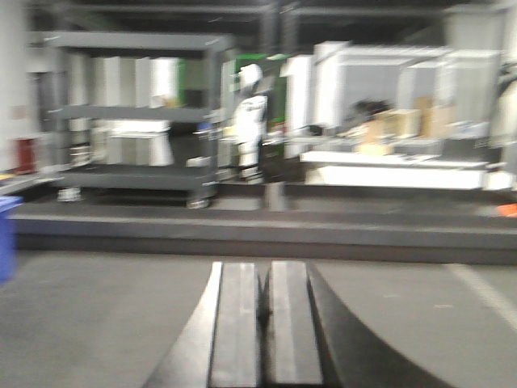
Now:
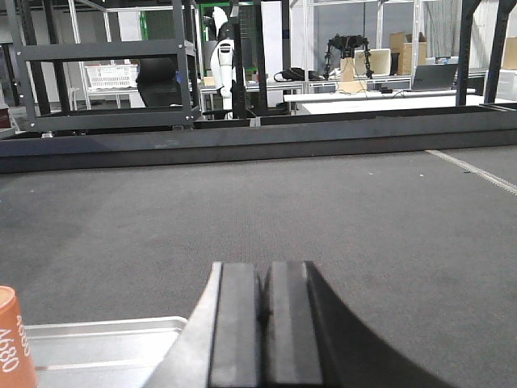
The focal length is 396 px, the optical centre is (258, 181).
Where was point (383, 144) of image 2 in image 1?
[404, 253]
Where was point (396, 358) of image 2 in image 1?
on the gripper
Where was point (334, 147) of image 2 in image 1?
[353, 252]
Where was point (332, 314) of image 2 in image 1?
on the gripper
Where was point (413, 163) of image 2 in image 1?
[435, 284]
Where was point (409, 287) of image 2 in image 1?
out of view
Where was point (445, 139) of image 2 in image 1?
[469, 254]
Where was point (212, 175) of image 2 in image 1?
hidden
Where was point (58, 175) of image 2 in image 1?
[73, 259]
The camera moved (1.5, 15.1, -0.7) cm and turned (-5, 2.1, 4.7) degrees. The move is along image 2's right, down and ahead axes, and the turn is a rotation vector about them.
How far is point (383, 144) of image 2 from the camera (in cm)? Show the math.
Same point in image 1: (404, 253)
Lens distortion: small
Corrected for the turn = (404, 253) rotated by (5, -2.1, -4.7) degrees = (390, 206)
Parallax in y = 206 - 144 = 62 px
Pixels from centre = 206 - 181 = 25 px
Depth = (focal length * move down - pixels from centre * move ahead) / parallax = (396 * 15.1 - 25 * (-0.7)) / 62 = (5979.6 - (-17.5)) / 62 = 5997.1 / 62 = 96.7 cm
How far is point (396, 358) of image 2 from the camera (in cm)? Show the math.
Same point in image 1: it moves with the camera, so can't triangulate
Depth by eye: about 7.4 cm
